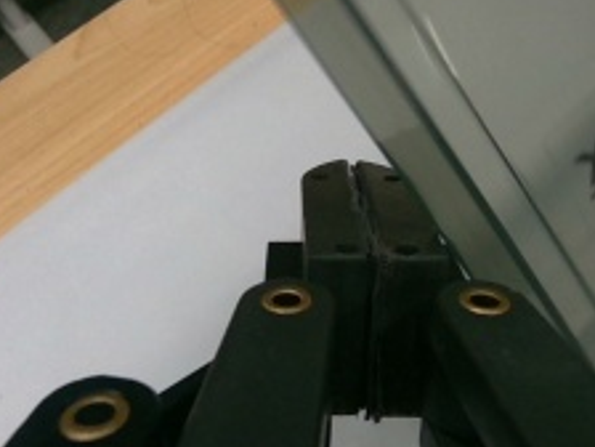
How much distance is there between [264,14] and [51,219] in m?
0.12

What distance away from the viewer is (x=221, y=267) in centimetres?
15.5

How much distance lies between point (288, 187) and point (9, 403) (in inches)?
3.61

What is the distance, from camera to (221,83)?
194 mm

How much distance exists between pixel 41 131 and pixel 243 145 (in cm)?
9.8

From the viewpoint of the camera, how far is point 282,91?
0.613 ft

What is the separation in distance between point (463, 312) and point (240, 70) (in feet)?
0.47

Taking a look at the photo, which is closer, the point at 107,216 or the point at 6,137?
the point at 107,216

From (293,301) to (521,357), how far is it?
3.1 centimetres

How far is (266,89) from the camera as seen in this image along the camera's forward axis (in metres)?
0.19

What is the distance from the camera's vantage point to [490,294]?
0.08m

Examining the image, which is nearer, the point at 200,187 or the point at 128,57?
the point at 200,187

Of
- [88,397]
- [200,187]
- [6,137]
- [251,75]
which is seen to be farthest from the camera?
[6,137]

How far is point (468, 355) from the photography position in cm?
6.7

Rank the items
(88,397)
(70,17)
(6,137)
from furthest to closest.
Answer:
(70,17) > (6,137) > (88,397)

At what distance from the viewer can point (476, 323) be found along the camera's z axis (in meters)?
0.07

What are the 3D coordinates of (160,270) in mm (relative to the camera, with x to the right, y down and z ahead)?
(-37, 13, 159)

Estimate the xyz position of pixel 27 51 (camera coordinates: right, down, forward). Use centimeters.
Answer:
(-63.0, -40.1, 136.8)

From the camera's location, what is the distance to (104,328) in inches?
5.99

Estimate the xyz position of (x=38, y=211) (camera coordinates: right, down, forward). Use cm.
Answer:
(-7.9, -0.4, 17.8)

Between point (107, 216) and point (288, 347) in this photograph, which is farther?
point (107, 216)

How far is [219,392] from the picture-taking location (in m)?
0.06

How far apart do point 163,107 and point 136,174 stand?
0.05 metres
